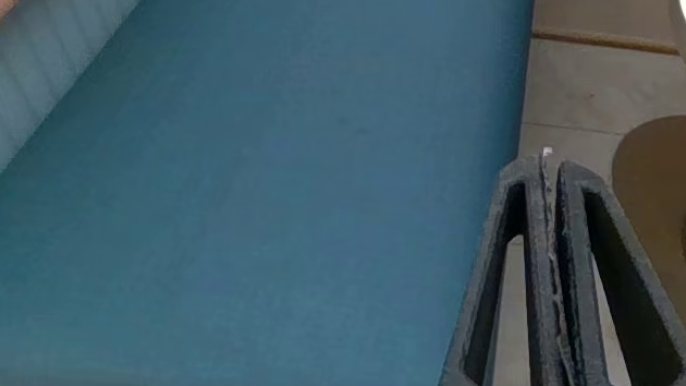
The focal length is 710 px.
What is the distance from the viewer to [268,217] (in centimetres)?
62.5

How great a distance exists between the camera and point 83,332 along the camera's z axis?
575 millimetres

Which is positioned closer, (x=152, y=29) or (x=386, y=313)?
(x=386, y=313)

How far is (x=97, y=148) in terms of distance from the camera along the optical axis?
2.350 feet

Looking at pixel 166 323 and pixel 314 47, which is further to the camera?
pixel 314 47

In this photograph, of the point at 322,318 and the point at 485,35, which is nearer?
the point at 322,318

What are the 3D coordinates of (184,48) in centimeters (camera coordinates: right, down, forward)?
(-16.5, -15.5, 81.5)

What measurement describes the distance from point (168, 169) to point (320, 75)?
182 mm

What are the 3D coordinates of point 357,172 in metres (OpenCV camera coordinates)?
(0.016, -0.017, 0.649)

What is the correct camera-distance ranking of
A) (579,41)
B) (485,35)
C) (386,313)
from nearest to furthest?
(386,313) < (485,35) < (579,41)

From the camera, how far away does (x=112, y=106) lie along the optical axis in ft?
2.494

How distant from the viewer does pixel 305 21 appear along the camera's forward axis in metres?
0.829

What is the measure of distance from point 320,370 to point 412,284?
3.81 inches

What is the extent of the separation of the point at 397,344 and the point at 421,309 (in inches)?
1.37

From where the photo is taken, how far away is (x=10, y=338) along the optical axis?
583 mm

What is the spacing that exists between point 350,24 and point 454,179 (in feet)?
0.888

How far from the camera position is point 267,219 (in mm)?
625

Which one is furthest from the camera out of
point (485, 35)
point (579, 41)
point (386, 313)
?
point (579, 41)

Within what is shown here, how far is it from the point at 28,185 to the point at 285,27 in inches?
12.10

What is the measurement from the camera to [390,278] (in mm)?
564

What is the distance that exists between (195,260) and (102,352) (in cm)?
9.7

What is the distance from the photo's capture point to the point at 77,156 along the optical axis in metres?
0.712

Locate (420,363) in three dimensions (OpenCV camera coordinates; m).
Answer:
(0.058, 0.125, 0.514)
